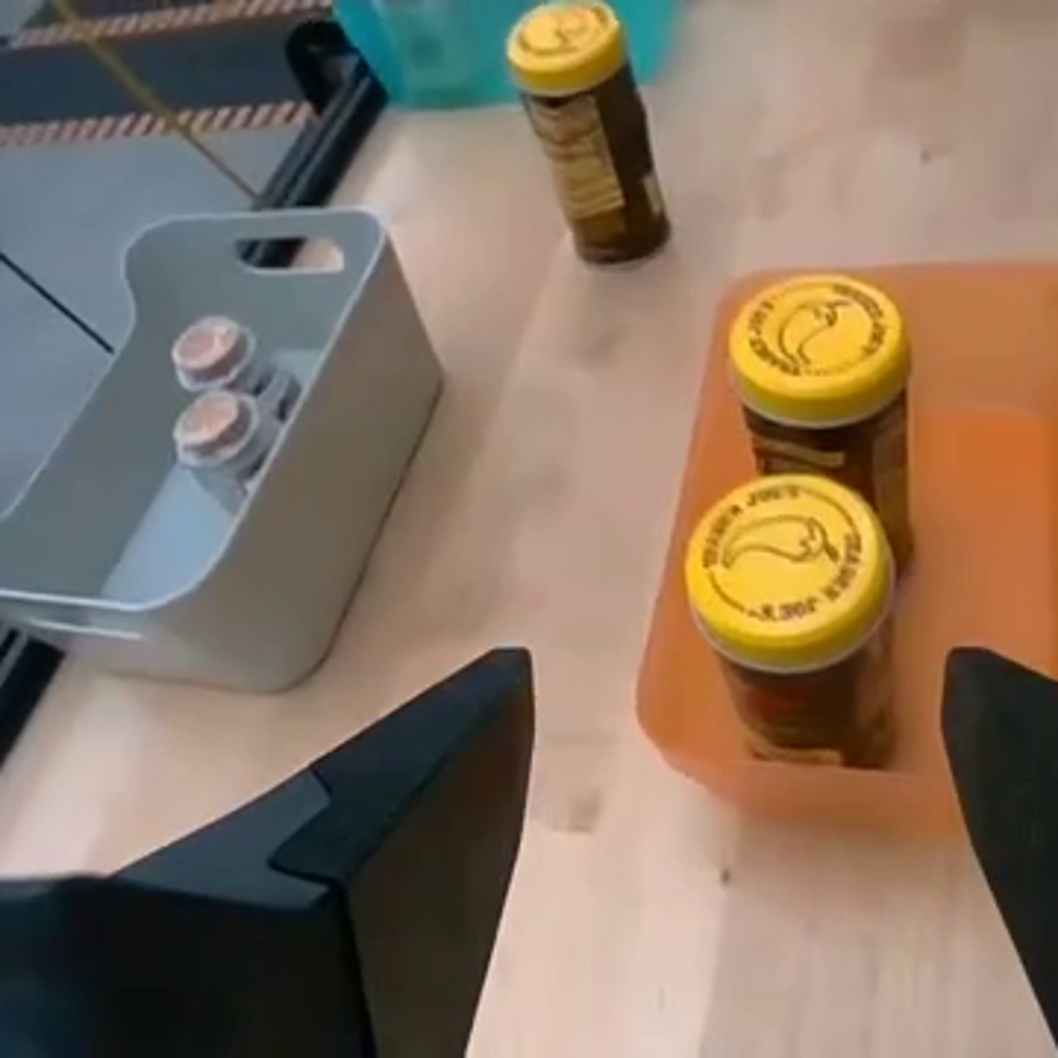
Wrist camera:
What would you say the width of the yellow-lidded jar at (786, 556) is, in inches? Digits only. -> 1.7
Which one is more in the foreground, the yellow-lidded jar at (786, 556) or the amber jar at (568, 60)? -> yellow-lidded jar
